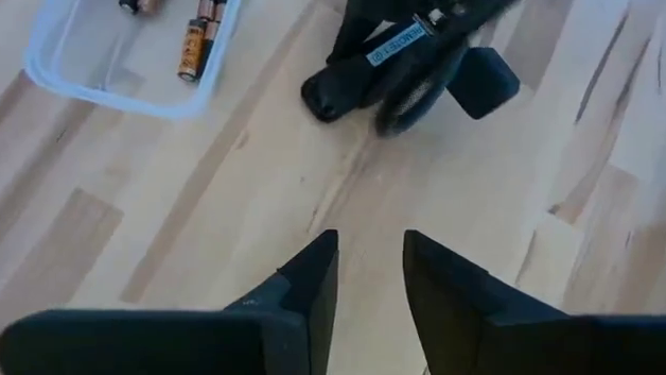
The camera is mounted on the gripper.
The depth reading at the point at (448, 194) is 11.3in.
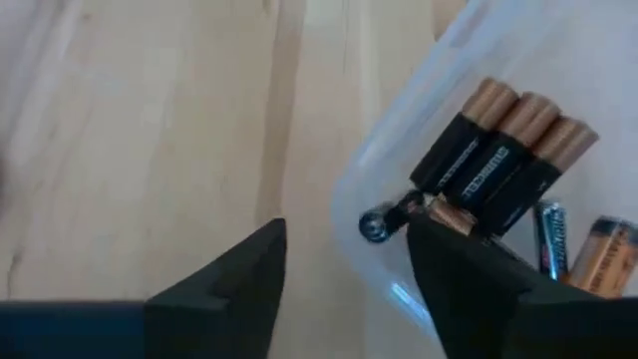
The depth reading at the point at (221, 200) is 5.1in.
